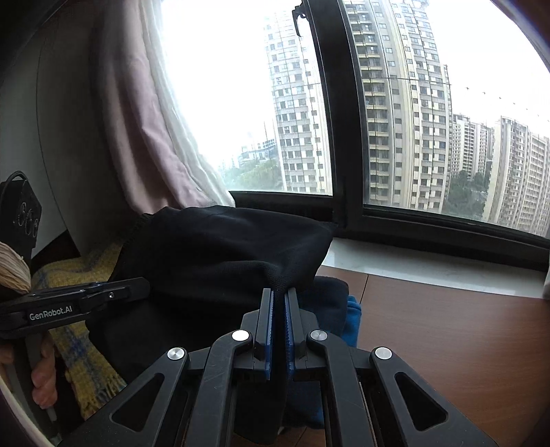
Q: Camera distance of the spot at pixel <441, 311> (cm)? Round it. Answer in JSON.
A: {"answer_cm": 29}
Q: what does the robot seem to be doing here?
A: handling or folding dark fabric
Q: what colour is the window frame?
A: the window frame is black.
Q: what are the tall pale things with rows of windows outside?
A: they're high-rise apartment buildings.
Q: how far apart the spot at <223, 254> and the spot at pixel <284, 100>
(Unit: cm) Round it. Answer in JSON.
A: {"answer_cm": 45}
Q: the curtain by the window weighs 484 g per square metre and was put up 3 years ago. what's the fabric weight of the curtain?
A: 484 g per square metre
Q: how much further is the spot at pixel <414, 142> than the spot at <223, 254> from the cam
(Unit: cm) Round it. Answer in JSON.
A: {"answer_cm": 22}
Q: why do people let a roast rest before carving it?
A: resting helps the meat hold on to its juices when it's cut.
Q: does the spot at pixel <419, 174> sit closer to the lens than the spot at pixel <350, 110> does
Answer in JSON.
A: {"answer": false}
